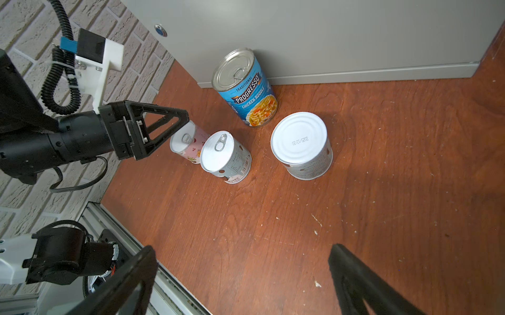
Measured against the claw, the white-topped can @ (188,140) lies left.
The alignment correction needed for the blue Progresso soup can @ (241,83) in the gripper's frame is 0.002m to the right and 0.055m up.
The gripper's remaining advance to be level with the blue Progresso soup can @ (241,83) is 0.231m.
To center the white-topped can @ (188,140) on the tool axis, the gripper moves 0.108m to the left and 0.057m down.
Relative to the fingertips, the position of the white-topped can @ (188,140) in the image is higher.
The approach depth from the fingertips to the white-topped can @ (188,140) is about 0.283m.
